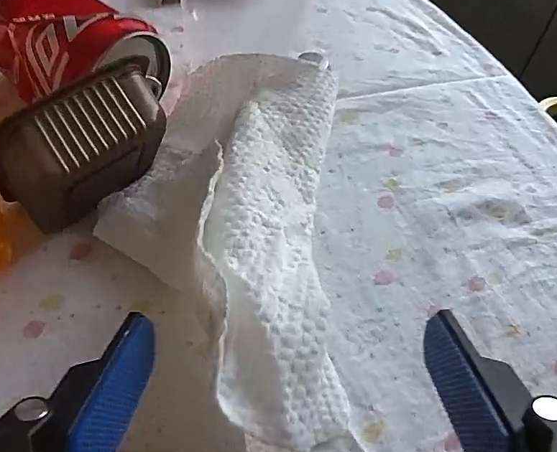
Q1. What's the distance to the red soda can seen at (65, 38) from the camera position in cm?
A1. 16.3

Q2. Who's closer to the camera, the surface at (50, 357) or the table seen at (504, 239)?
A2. surface at (50, 357)

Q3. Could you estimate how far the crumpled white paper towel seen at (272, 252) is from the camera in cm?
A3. 13.3

